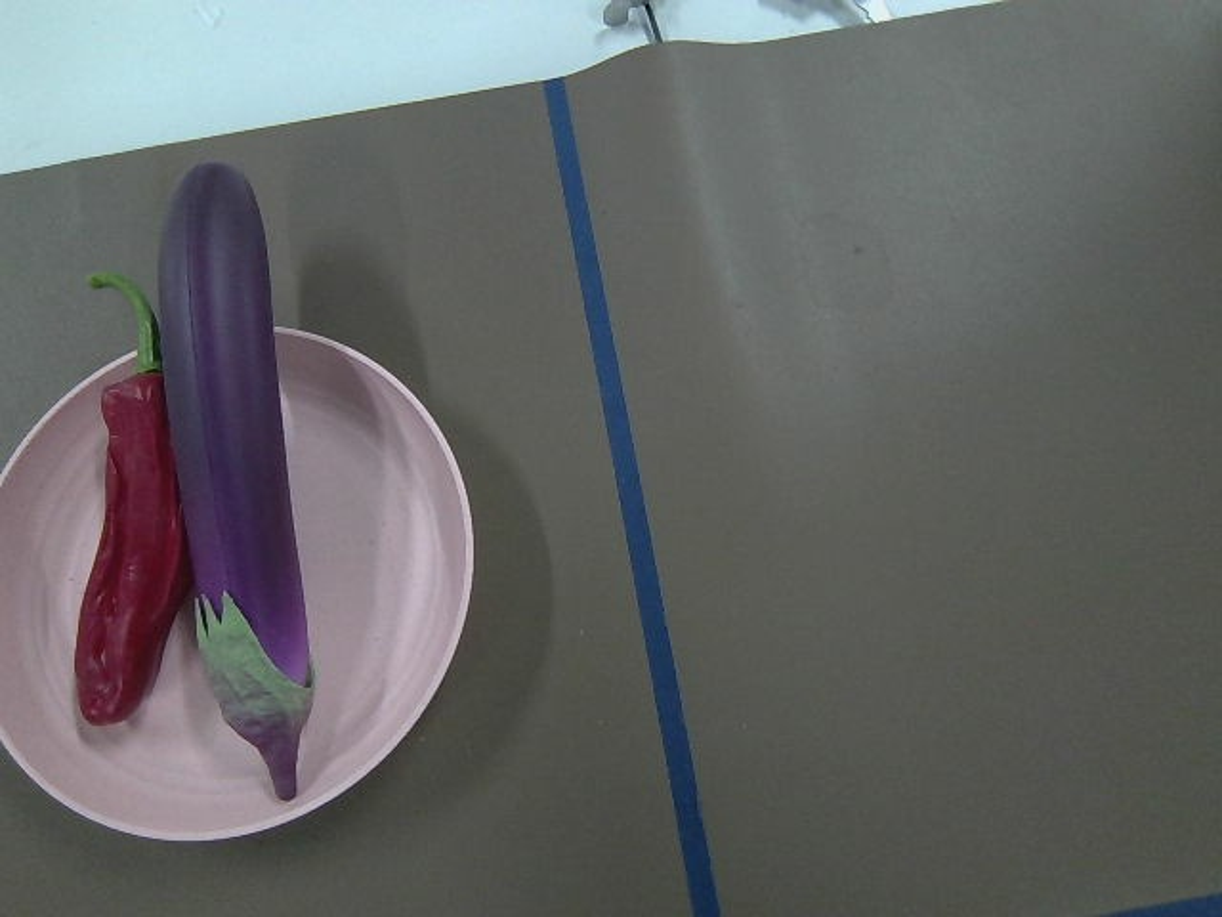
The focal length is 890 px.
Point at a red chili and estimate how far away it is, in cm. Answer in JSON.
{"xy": [138, 583], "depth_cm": 33.8}
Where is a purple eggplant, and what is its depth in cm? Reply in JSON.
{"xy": [218, 335], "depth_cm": 32.8}
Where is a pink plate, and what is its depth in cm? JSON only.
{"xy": [379, 497], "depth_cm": 37.4}
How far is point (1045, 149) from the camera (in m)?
0.409
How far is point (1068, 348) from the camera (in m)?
0.385
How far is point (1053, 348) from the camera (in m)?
0.385
